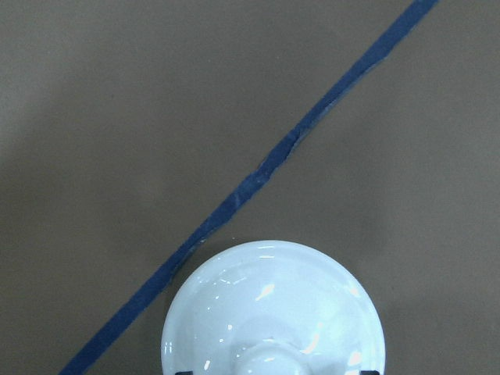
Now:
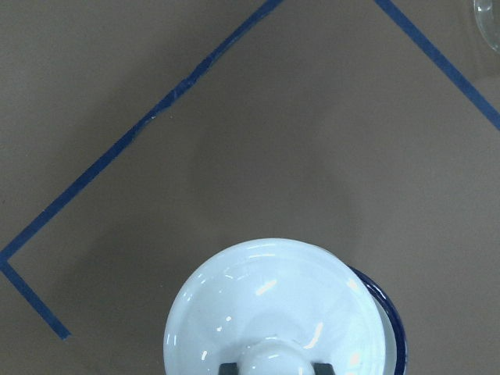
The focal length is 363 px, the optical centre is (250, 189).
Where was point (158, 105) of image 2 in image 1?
[212, 222]
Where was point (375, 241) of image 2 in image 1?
out of view
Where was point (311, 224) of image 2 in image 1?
out of view
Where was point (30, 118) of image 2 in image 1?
[0, 254]
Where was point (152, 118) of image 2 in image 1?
[203, 245]
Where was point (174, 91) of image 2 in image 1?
[237, 199]
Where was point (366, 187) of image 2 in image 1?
out of view
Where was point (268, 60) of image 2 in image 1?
[390, 140]
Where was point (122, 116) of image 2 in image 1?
[151, 243]
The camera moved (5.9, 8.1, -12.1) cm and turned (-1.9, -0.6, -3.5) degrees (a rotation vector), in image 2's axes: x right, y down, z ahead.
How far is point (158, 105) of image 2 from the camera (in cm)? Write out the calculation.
Same point in image 1: (212, 222)
Lens distortion: small
With the camera's turn undone = (212, 222) rotated by (1.9, 0.6, 3.5) degrees = (214, 208)
Disparity in y = 208 - 105 = 103 px
Pixels from centre = 208 - 189 = 19 px
Depth = (focal length · move down - pixels from centre · move ahead) / disparity = (363 · 8.1 - 19 · (-12.1)) / 103 = (2940.3 - (-229.9)) / 103 = 3170.2 / 103 = 30.8 cm
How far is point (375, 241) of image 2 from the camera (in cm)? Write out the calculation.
Same point in image 1: out of view, so can't triangulate
Estimated depth ≈ 30.0 cm
